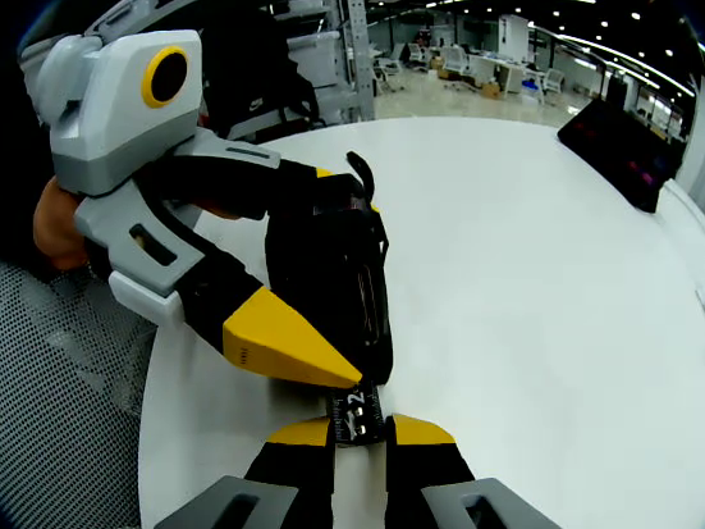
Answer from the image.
**Question:** I want to know how far the point at 499,244 is from the tape measure at 356,418. Round it.
**Answer:** around 17 centimeters

**Question:** In this image, which is closer: the point at 156,250 or the point at 476,65?
**Answer:** the point at 156,250

**Question:** depth of the tape measure at 356,418
Round it.
**Answer:** around 10 centimeters

**Question:** Compare the depth of the point at 499,244 and the point at 486,203. Which is farther?
**Answer:** the point at 486,203

**Question:** For this photo, is the point at 358,113 or the point at 376,337 closer to the camera?
**Answer:** the point at 376,337

**Question:** For this image, determine the depth of the point at 509,185. Round it.
**Answer:** around 24 centimeters

**Question:** Roughly how far is the point at 358,113 from the point at 156,250 in the actual scene? Round it.
**Answer:** around 122 centimeters

